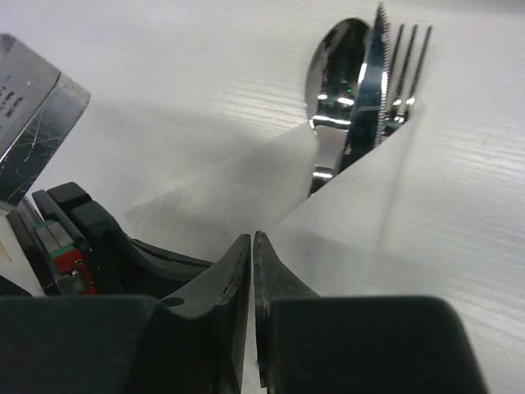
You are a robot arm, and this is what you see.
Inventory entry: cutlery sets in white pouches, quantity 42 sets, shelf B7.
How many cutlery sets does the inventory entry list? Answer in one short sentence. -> The entry lists 42 sets.
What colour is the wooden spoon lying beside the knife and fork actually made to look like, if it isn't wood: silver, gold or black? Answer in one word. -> Silver
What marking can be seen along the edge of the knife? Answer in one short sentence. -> The knife's edge has a row of small serrations.
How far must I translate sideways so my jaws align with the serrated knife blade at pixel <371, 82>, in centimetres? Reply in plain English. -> 6.1 cm right to line up with the serrated knife blade at pixel <371, 82>.
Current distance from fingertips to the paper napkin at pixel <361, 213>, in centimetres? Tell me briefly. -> Around 7.4 cm to the paper napkin at pixel <361, 213>.
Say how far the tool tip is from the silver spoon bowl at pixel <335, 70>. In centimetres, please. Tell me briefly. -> About 10.5 cm.
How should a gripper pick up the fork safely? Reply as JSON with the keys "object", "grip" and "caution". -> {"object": "fork", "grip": "hold it by the handle", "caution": "keep the tines pointed away from people"}
